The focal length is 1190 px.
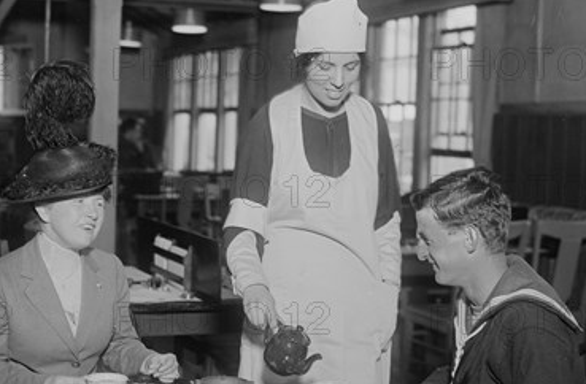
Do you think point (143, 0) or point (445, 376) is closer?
point (445, 376)

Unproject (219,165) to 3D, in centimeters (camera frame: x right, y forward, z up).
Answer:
(-97, 1583, 35)

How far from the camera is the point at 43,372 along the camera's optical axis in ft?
9.82

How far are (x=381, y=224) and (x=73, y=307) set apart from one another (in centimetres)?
96

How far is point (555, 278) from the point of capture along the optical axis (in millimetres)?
6547

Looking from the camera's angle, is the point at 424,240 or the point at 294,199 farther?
the point at 294,199

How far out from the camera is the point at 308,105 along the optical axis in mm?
3402

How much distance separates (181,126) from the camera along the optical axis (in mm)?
17462

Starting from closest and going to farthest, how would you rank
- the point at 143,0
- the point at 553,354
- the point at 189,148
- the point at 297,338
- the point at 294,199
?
the point at 553,354
the point at 297,338
the point at 294,199
the point at 143,0
the point at 189,148

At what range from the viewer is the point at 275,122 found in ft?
11.1

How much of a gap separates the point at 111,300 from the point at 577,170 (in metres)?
5.81

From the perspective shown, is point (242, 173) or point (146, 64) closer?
point (242, 173)

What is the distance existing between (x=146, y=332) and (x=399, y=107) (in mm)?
7091

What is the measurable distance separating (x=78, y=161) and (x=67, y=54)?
15.2m

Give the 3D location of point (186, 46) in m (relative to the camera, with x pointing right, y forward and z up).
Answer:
(-1.55, 17.37, 2.12)

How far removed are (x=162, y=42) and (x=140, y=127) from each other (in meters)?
5.50

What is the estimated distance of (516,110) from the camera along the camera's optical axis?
30.2 ft

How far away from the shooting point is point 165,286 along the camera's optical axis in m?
4.87

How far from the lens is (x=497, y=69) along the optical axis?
372 inches

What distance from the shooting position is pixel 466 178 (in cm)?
264

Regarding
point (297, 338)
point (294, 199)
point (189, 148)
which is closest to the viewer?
point (297, 338)

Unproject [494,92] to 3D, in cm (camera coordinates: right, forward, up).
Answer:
(160, 947, 79)

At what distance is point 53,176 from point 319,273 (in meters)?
0.85
